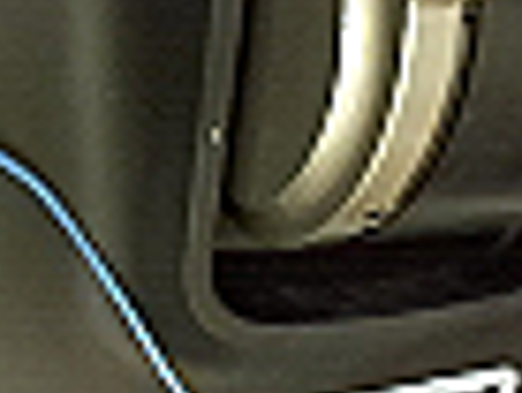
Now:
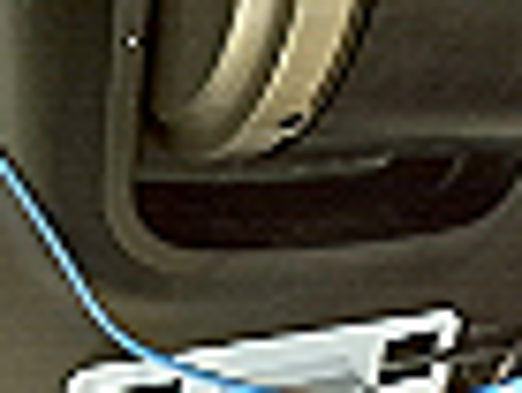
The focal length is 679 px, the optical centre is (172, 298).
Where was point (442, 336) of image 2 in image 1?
[503, 389]
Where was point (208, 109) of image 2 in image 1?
[295, 203]
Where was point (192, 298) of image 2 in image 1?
[261, 366]
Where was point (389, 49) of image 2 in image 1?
[473, 147]
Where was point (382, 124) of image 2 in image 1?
[460, 211]
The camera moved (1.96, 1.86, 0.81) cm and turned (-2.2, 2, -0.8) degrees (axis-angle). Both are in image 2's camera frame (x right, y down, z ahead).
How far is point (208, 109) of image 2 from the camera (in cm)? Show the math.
In image 1: (295, 203)
Lens distortion: small
Without the rotation = (295, 203) rotated by (2.2, -2, 0.8) degrees = (273, 178)
Shift in y = 178 - 109 = 69 px
Pixels from centre = 178 - 298 = -120 px
Depth = (focal length × move down - pixels from centre × move ahead) / shift = (679 × 1.86 - (-120) × 0.81) / 69 = (1262.94 - (-97.2)) / 69 = 1360.14 / 69 = 19.7 cm
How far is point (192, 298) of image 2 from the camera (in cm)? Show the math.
In image 1: (261, 366)
Lens distortion: small
Without the rotation = (261, 366) rotated by (2.2, -2, 0.8) degrees = (236, 341)
Shift in x = 236 - 192 = 44 px
Pixels from centre = 236 - 172 = 64 px
Depth = (focal length × move right - pixels from centre × move ahead) / shift = (679 × 1.96 - 64 × 0.81) / 44 = (1330.84 - 51.84) / 44 = 1279 / 44 = 29.1 cm
